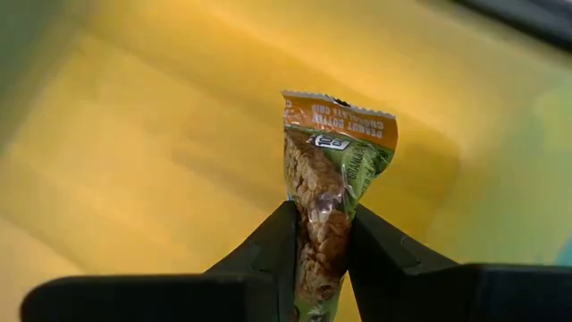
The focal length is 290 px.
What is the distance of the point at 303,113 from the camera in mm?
104

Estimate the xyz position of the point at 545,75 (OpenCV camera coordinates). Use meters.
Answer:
(0.140, -0.047, 0.157)

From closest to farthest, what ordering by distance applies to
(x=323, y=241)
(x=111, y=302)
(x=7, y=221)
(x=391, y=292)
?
1. (x=111, y=302)
2. (x=391, y=292)
3. (x=323, y=241)
4. (x=7, y=221)

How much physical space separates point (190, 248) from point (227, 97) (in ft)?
0.294

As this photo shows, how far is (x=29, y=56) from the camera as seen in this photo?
171mm

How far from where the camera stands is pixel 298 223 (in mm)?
91

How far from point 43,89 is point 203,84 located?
0.331 feet

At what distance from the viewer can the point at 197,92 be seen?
17.3cm

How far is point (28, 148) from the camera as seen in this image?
178 mm

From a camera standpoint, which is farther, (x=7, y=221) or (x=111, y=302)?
(x=7, y=221)

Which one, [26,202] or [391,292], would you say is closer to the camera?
[391,292]

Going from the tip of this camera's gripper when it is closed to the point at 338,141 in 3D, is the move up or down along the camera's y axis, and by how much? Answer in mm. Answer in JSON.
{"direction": "up", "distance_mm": 25}

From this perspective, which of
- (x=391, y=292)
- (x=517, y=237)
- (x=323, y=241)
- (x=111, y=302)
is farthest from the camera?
(x=517, y=237)

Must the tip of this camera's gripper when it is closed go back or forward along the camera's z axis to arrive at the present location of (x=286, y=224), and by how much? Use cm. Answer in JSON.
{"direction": "back", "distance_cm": 2.7}

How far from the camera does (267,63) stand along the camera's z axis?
6.71 inches

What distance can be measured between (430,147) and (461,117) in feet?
0.079

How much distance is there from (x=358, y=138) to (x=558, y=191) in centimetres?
13.1

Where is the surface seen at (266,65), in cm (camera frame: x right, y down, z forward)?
(-1.4, -5.6, 17.0)

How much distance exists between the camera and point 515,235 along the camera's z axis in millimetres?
149

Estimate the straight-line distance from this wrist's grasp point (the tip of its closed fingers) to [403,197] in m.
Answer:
0.069

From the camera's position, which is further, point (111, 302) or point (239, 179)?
point (239, 179)

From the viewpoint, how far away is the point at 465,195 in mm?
154

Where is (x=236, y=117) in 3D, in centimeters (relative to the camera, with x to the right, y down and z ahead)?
(-3.2, -2.5, 16.9)

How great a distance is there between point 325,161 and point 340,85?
0.286ft

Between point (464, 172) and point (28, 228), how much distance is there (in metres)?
0.255

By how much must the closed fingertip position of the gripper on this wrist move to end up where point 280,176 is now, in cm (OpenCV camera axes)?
(-1.7, -1.0, 5.4)

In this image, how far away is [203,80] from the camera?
17.3cm
